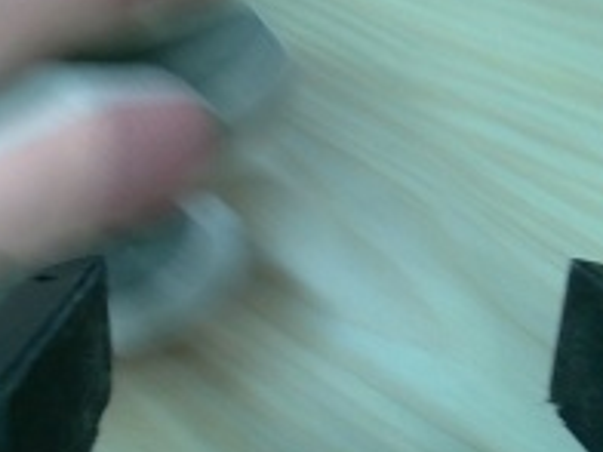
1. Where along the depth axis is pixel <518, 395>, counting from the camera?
13.2 centimeters.
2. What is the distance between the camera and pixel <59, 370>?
7.1 centimeters.
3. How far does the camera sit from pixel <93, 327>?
8.3 centimeters.
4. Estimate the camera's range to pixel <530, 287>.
14.5 centimeters.
